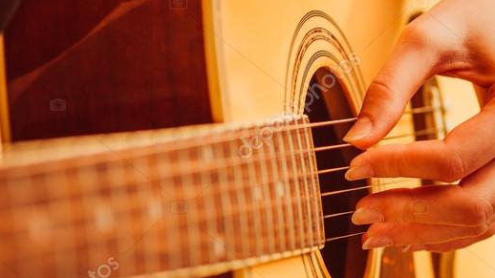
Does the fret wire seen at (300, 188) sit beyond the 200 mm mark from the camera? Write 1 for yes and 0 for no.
1
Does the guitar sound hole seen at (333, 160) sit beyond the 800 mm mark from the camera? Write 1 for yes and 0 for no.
0
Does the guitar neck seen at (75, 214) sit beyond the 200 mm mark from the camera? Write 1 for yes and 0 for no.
1
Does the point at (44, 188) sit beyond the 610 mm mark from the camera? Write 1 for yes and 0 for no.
0
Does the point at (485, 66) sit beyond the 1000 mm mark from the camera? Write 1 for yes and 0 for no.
0
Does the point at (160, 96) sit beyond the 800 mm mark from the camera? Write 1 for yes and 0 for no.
0
